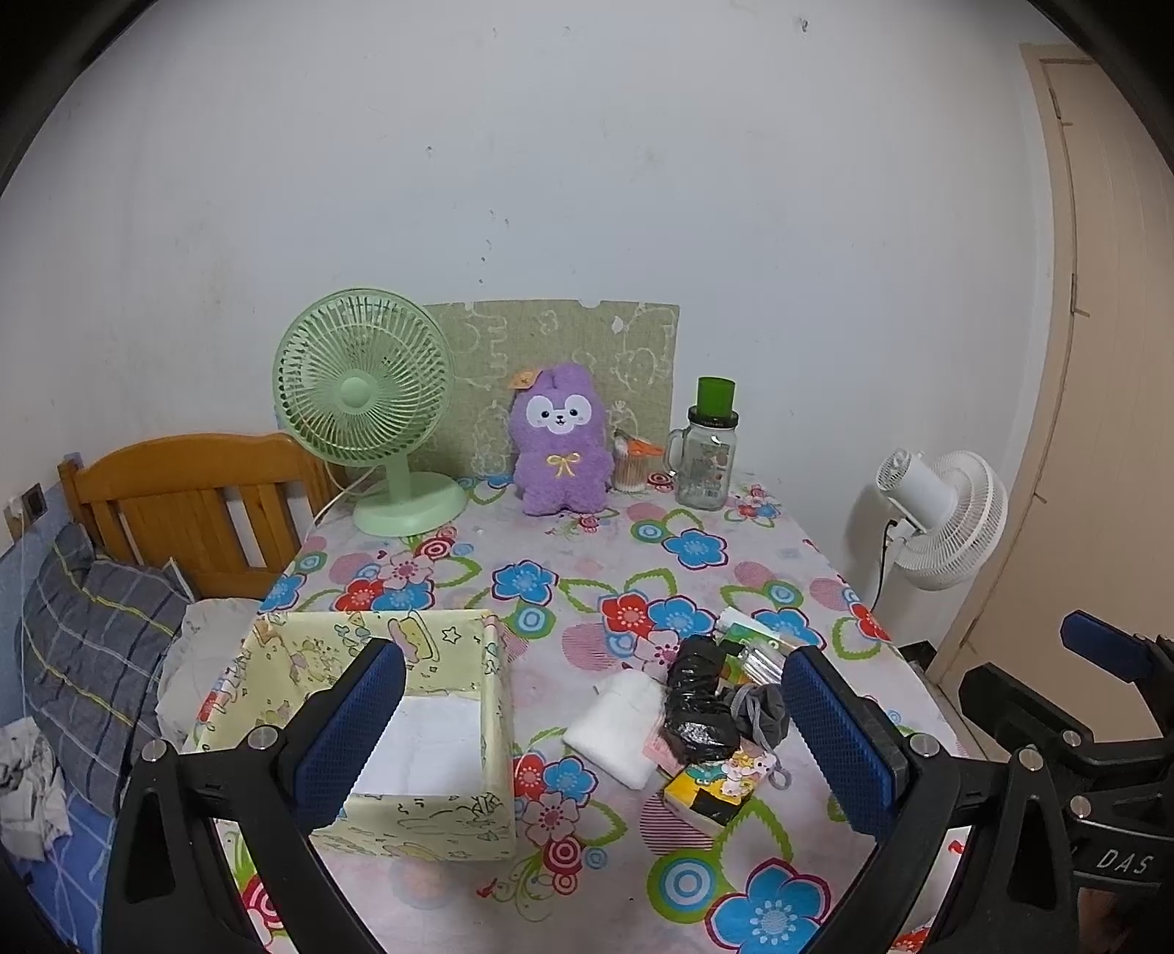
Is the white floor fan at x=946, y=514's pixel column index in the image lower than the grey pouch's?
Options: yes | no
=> no
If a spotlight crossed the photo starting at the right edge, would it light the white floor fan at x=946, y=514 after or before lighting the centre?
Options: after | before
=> before
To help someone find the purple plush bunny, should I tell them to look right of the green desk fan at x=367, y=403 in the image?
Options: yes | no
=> yes
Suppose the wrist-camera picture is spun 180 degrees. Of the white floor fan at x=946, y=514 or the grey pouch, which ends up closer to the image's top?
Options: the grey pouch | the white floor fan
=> the grey pouch
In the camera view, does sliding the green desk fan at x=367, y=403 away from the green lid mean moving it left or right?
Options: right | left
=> left
